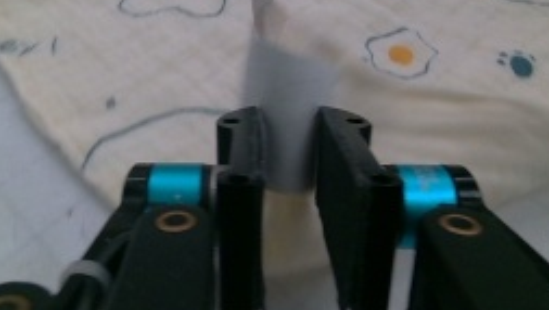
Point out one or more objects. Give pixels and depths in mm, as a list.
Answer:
- cloth (456, 7): 219 mm
- white fabric tag (287, 70): 123 mm

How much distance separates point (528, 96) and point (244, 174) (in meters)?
0.15

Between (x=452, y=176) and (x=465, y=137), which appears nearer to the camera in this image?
(x=452, y=176)

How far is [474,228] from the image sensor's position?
7.3cm

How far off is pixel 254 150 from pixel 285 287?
0.212 ft

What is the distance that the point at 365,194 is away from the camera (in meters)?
0.08

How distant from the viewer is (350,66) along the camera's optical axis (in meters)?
0.19

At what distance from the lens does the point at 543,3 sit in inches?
8.83

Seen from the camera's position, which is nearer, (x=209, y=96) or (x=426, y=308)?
(x=426, y=308)

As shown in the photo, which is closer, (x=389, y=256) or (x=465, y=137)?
(x=389, y=256)

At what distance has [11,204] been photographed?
14.6cm

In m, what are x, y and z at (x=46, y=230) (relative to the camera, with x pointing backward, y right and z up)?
(-0.143, -0.071, -0.023)

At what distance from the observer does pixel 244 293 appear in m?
0.08

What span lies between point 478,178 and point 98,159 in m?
0.13

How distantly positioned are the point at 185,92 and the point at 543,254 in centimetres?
13.1

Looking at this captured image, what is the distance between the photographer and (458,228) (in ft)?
0.24

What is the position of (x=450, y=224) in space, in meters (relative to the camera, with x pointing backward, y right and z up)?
(-0.075, 0.027, -0.011)

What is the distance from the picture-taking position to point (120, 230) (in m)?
0.08
